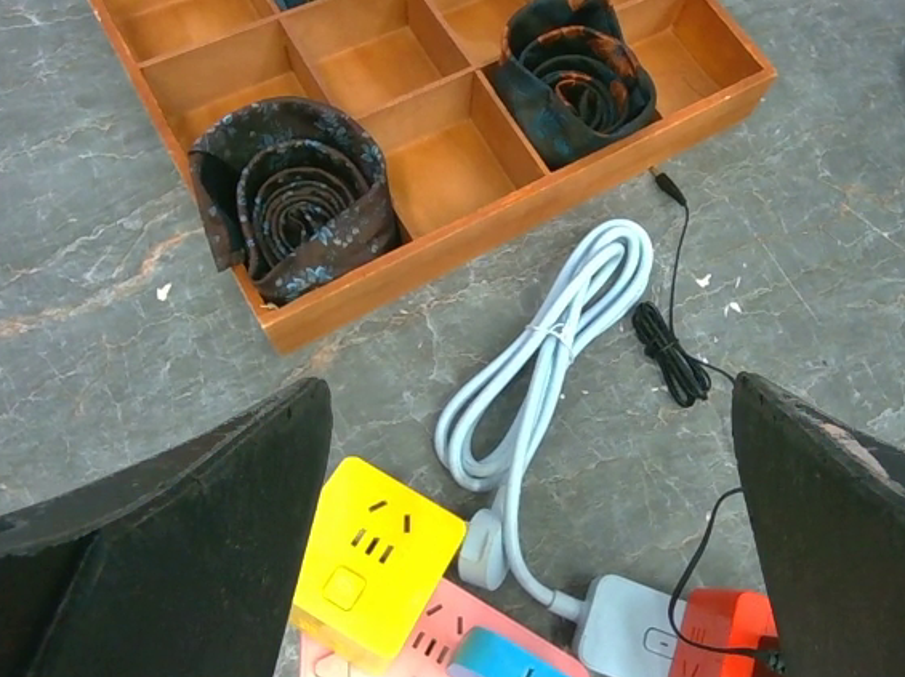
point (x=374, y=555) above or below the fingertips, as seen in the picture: below
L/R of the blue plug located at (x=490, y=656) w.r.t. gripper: left
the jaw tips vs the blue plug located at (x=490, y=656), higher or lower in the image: higher
